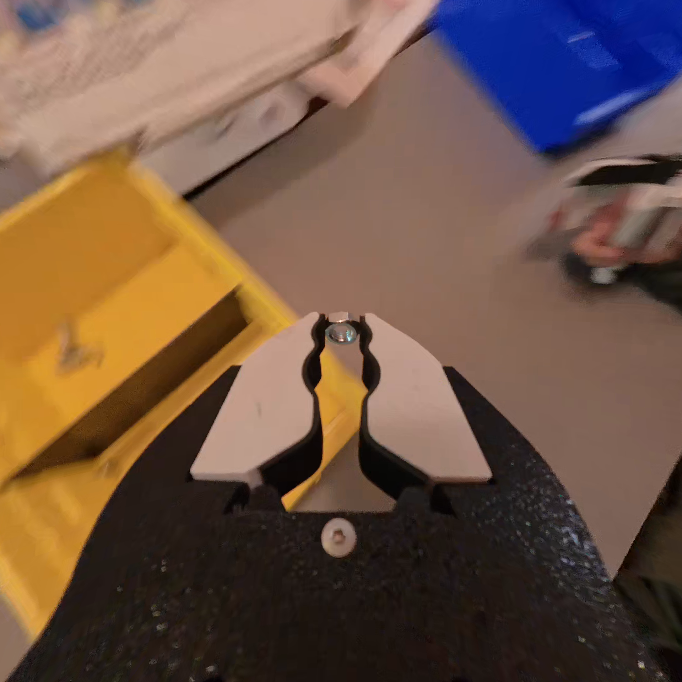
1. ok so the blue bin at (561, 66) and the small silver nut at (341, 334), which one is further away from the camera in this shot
the blue bin
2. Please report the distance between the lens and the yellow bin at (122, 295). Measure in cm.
30.1 cm
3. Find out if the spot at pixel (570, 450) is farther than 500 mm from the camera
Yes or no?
no
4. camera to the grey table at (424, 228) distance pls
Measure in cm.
34.8 cm
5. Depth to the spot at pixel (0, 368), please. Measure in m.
0.253 m
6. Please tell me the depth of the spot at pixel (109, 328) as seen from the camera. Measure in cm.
29.1 cm
